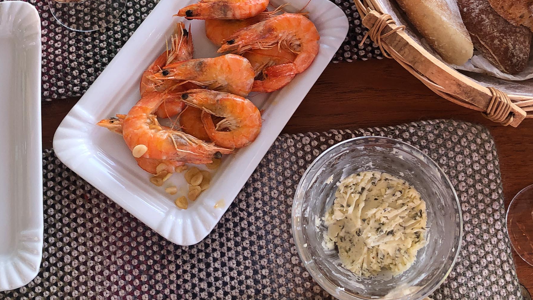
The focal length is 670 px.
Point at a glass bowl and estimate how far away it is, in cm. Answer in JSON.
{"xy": [401, 169], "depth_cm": 49.2}
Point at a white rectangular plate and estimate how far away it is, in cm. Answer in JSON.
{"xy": [124, 92], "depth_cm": 51.0}
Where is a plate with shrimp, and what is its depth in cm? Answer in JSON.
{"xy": [201, 92], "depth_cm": 49.2}
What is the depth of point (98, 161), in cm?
49.1
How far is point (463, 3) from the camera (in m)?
0.501
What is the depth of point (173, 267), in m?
0.491
